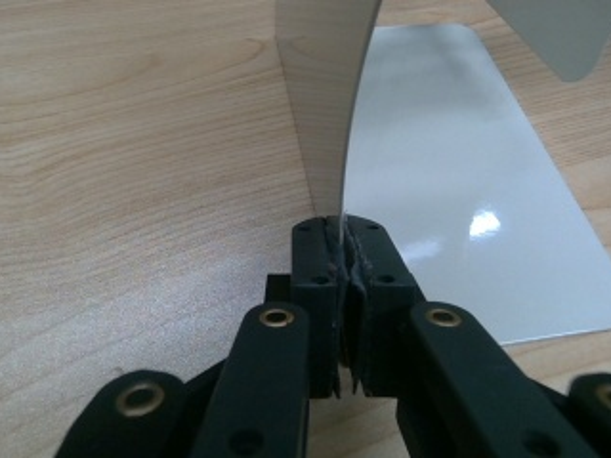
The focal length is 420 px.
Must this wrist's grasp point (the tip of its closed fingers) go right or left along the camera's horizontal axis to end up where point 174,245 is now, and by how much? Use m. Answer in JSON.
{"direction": "left", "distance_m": 0.044}

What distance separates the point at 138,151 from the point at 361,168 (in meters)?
0.07

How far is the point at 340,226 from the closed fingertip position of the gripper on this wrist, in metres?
0.03

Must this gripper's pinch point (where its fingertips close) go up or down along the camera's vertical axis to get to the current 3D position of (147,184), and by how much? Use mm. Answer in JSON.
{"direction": "up", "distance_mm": 21}

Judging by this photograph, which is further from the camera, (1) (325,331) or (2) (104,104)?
(2) (104,104)

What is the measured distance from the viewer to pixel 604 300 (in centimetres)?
11.9

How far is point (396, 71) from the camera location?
0.542 ft

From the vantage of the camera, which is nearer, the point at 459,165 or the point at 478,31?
the point at 459,165

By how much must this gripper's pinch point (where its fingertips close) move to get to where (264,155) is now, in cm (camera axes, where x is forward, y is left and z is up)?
(2.2, 2.0, 3.2)

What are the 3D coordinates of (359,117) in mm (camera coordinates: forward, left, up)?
(150, -20, 40)

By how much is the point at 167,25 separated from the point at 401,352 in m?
0.16

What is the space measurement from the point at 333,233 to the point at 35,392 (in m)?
0.08

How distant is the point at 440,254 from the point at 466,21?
126mm

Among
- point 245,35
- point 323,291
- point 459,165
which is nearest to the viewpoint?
point 323,291

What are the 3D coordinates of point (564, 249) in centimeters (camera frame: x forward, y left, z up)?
(12.7, -7.8, -0.6)

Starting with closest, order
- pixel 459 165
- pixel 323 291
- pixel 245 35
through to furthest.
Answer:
pixel 323 291 → pixel 459 165 → pixel 245 35

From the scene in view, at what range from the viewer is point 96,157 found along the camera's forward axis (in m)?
0.13

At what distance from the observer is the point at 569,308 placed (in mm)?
117

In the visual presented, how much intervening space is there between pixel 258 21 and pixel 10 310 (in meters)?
0.14

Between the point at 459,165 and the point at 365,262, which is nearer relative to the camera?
the point at 365,262

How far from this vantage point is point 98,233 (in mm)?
116

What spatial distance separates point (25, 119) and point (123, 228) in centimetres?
5.8

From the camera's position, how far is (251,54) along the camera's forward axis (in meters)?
0.16

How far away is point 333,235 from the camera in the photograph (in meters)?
0.09

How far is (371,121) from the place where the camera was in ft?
0.49

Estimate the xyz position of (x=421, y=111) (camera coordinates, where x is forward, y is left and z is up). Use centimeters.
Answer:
(15.4, -4.3, 4.3)

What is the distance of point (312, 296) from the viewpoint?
0.07m
